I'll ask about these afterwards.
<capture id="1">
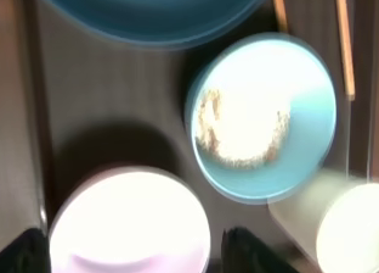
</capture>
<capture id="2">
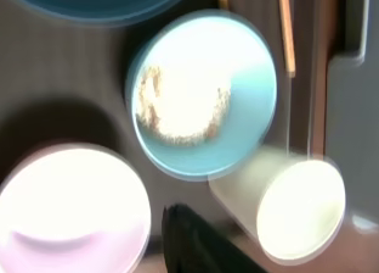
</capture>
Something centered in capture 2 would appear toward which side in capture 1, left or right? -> Right
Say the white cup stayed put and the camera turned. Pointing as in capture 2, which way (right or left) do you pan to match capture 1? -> Left
